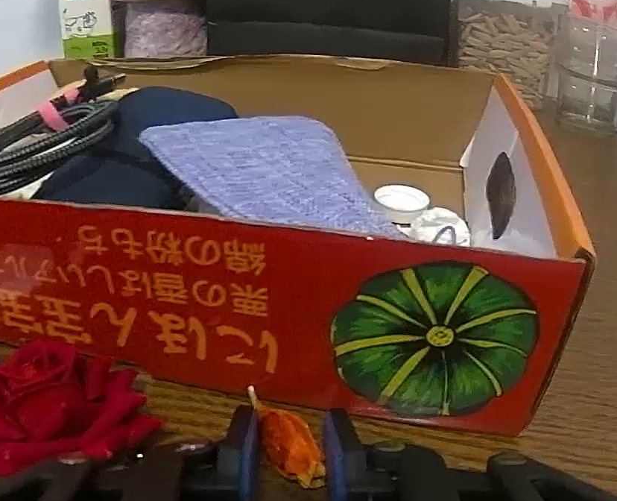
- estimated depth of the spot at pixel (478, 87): 0.33 metres
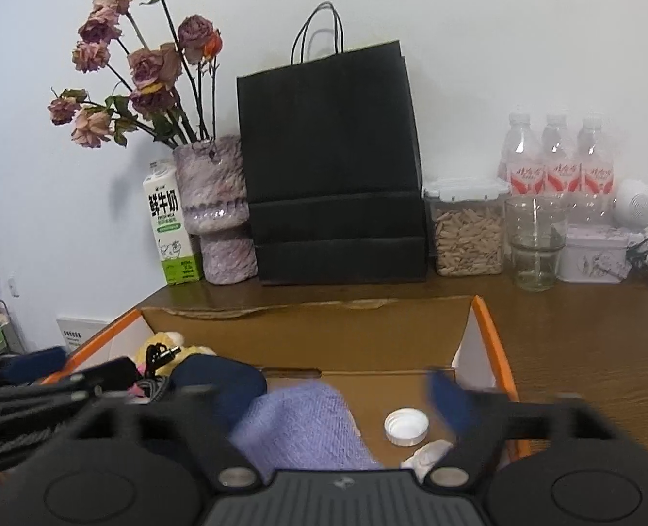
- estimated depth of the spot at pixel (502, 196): 0.43 metres
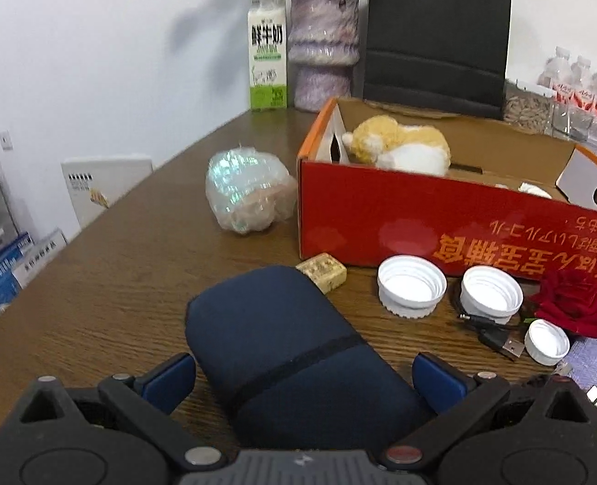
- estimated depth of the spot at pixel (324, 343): 0.14 metres
